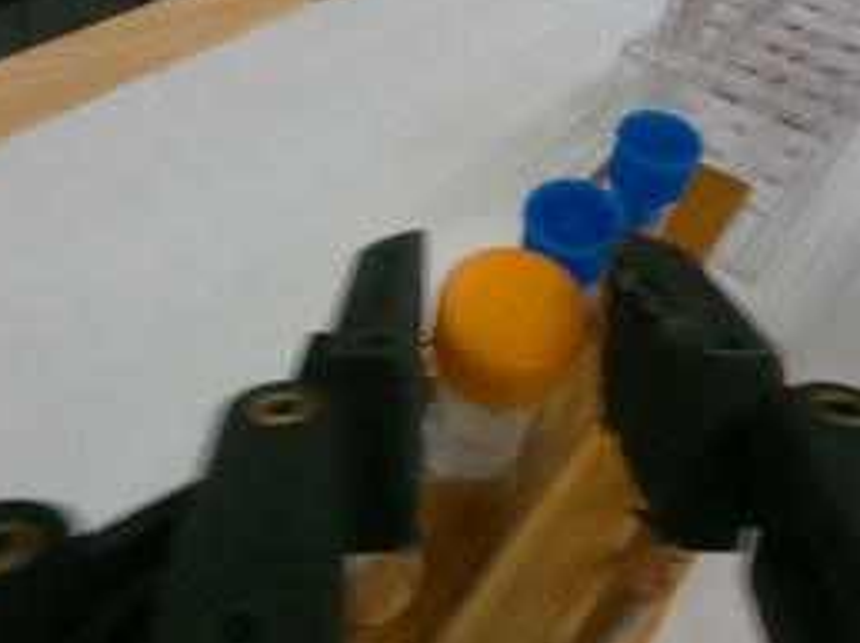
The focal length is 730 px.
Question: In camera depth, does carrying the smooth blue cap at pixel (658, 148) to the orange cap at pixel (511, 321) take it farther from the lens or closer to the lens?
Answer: Closer.

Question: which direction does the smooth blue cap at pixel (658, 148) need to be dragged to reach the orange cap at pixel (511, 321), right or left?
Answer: Left.

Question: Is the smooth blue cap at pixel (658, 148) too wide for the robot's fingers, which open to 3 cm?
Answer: No.

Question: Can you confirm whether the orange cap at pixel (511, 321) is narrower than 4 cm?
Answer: Yes.

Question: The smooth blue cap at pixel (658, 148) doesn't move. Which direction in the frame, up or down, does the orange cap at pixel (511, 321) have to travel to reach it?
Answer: Up.

